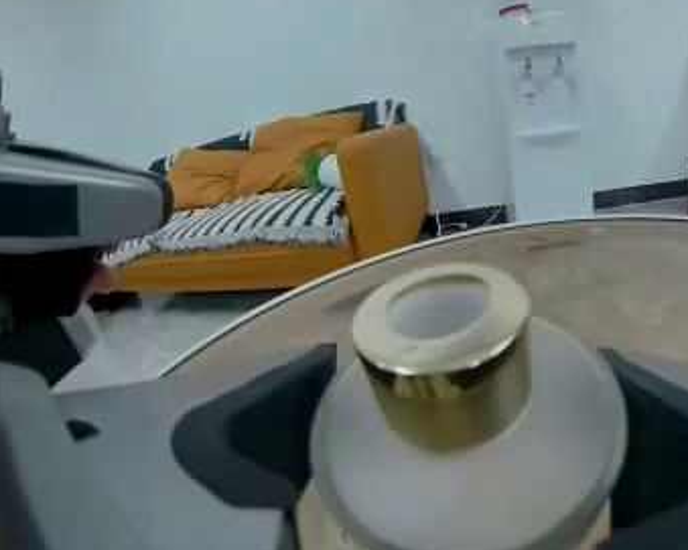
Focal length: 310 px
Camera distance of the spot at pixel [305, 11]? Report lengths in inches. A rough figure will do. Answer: Roughly 46 inches.
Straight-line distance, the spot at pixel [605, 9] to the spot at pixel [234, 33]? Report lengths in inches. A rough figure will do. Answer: I'd say 72 inches.
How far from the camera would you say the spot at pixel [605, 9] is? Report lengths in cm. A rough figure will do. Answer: Close to 65 centimeters.
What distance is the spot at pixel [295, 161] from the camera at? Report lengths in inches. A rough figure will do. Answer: Looks like 48 inches.
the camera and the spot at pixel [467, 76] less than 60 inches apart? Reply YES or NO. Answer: YES.
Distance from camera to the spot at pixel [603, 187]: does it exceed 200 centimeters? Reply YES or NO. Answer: NO.
